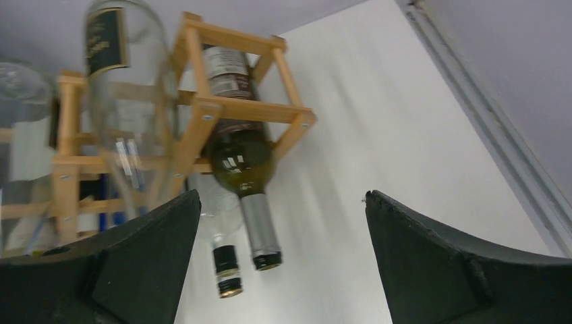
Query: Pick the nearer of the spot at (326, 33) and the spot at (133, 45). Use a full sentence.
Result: Between the spot at (133, 45) and the spot at (326, 33), the nearer to the camera turns out to be the spot at (133, 45).
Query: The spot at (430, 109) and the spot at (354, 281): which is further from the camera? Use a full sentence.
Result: Looking at the spot at (430, 109) and the spot at (354, 281), the one further back is the spot at (430, 109).
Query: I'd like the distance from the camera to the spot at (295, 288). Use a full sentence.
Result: The scene depth at the spot at (295, 288) is 39.7 centimeters.
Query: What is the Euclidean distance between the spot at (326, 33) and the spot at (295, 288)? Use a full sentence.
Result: The spot at (326, 33) and the spot at (295, 288) are 45.4 centimeters apart.
